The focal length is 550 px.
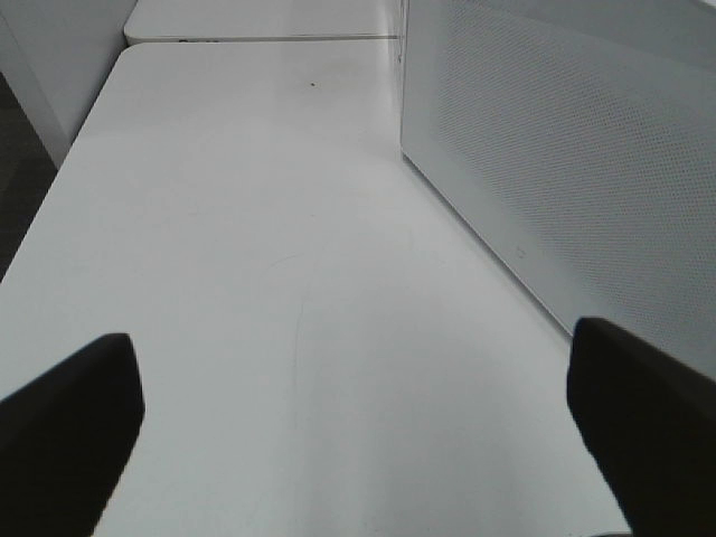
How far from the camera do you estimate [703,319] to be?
0.298 meters

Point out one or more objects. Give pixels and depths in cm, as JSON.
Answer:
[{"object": "dotted white panel", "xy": [558, 145], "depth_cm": 34.9}]

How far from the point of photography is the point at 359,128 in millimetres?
587

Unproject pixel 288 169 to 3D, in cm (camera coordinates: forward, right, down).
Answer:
(54.6, -6.7, -7.4)

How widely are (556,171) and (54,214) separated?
43.5cm

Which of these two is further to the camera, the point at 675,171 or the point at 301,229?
the point at 301,229

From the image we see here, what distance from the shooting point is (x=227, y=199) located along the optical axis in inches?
20.43

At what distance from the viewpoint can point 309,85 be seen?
0.642 metres

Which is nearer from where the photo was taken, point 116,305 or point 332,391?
point 332,391

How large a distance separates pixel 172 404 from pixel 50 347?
0.367 feet

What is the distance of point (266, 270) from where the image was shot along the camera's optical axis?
462 millimetres

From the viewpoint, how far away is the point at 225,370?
401 millimetres

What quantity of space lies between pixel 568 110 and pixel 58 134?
501mm

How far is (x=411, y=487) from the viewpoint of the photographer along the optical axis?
346 mm

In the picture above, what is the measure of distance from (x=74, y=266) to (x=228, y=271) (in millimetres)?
131

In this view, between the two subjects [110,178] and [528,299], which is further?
[110,178]

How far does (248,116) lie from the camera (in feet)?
1.981

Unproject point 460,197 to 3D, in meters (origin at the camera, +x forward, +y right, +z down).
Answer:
(0.481, 0.091, -0.041)
